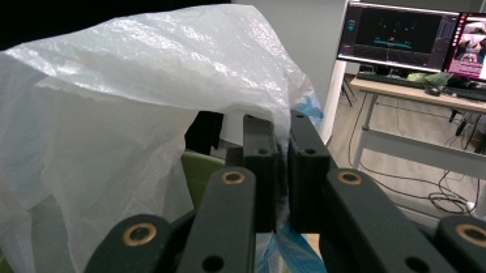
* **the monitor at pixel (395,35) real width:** 0.34 m
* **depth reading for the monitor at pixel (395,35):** 1.68 m
